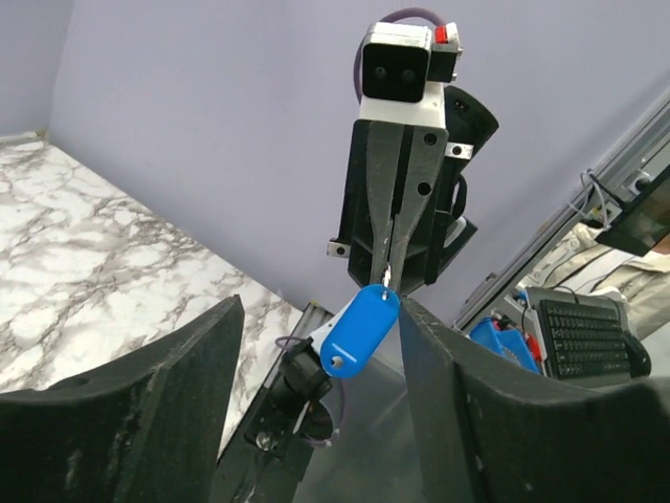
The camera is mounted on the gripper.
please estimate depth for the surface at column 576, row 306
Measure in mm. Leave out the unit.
735
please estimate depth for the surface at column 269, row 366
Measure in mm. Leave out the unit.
773
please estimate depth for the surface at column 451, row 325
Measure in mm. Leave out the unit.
917
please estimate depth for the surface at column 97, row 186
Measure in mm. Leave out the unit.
897
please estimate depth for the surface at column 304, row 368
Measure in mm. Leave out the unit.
630
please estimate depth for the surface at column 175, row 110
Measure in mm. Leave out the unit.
867
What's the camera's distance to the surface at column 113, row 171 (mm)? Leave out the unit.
962
